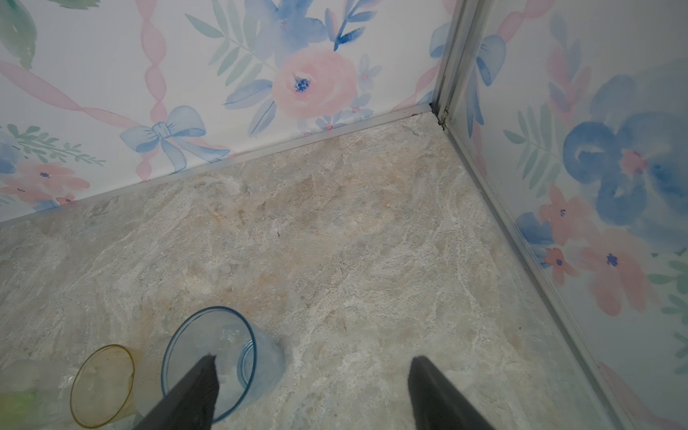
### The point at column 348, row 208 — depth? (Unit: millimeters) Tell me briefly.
About 435 mm.

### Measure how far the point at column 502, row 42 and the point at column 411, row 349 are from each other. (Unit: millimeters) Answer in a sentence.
I'd say 406 mm.

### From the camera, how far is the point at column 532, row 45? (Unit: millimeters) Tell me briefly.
352 mm from the camera.

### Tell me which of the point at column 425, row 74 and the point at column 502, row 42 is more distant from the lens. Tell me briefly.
Looks like the point at column 425, row 74.

